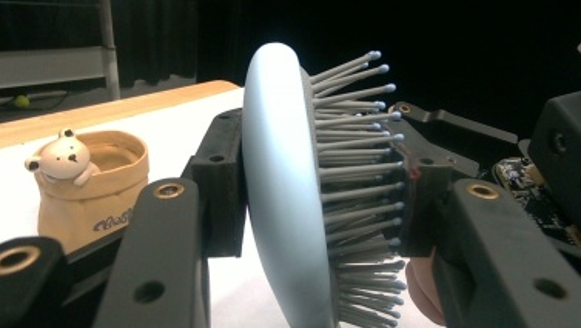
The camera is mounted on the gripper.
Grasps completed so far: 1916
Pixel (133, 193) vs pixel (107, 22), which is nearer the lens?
pixel (133, 193)
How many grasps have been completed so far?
1916 grasps
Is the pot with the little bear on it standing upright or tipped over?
The pot is standing upright.
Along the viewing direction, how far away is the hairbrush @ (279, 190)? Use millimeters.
79 mm
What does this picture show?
A light-coloured hairbrush is held between dark gripper fingers above a white table, with a tan pot decorated with a small bear figure behind it.
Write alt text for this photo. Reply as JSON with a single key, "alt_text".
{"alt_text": "A gripper holding a pale hairbrush over a white table, with a bear-decorated pot to the left"}
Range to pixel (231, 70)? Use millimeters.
1563 mm
